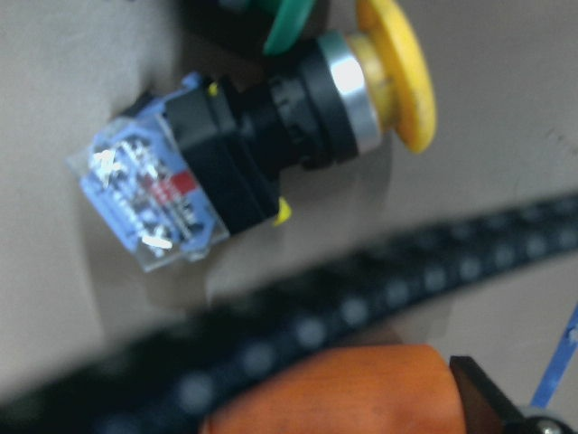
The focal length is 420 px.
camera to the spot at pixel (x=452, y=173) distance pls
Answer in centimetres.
14 cm
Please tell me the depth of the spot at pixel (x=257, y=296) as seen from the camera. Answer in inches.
6 in
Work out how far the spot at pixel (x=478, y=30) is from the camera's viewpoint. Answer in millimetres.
116 mm
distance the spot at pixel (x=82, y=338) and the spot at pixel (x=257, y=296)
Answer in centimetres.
6 cm
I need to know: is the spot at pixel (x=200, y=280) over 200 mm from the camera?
no
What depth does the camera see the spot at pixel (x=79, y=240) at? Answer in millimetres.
128 mm
